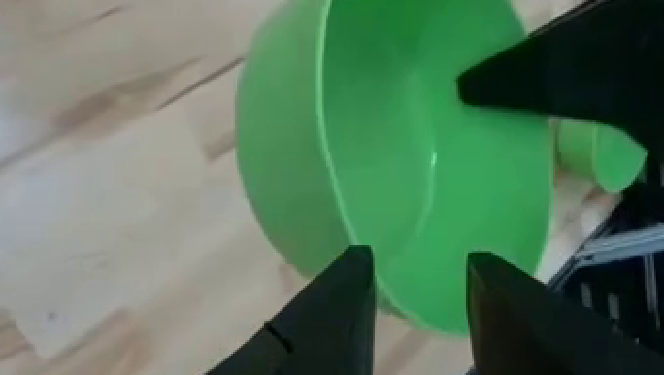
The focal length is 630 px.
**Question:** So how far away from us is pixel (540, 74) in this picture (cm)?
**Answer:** approximately 21.0 cm

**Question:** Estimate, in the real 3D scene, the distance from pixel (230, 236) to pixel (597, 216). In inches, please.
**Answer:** approximately 18.9 in

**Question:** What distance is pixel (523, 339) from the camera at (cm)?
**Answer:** approximately 7.8 cm

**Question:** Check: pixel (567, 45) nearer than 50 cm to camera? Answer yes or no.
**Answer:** yes

